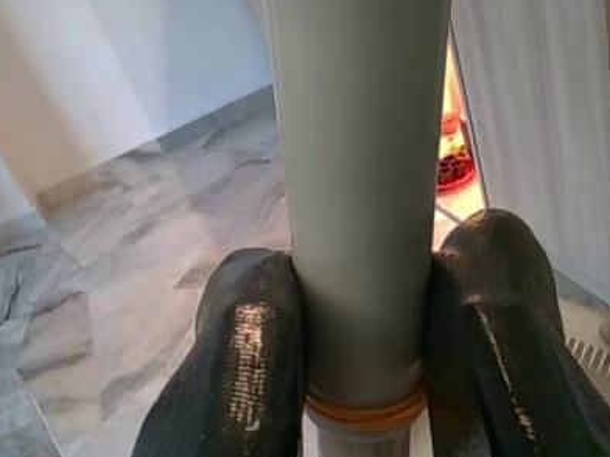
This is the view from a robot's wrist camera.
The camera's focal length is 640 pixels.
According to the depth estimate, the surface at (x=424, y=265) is 8.6 cm from the camera.
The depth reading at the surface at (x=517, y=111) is 104.1 cm.
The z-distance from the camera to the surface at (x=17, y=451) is 132.5 cm.
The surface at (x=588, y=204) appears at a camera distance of 97.1 cm.
